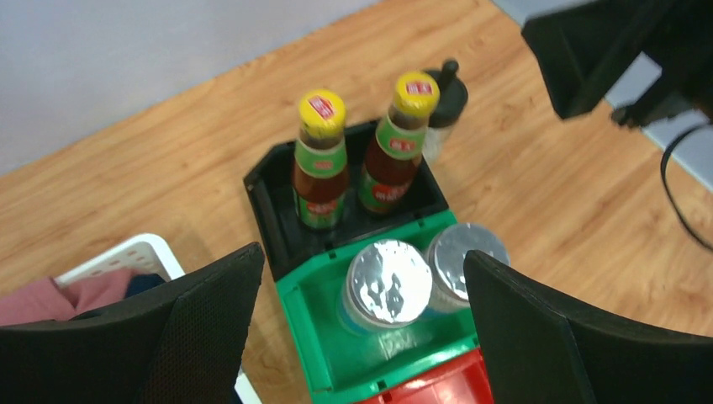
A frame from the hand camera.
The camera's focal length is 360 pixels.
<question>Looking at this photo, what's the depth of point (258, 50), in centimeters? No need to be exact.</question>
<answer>I'd say 49 centimeters.</answer>
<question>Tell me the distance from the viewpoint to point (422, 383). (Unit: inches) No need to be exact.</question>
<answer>11 inches.</answer>
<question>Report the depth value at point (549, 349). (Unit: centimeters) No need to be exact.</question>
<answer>Its depth is about 8 centimeters.</answer>
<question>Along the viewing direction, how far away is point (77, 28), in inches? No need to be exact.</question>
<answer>That's 13 inches.</answer>
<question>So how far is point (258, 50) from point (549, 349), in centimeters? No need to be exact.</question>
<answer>Roughly 51 centimeters.</answer>
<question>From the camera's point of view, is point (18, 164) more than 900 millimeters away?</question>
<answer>no</answer>
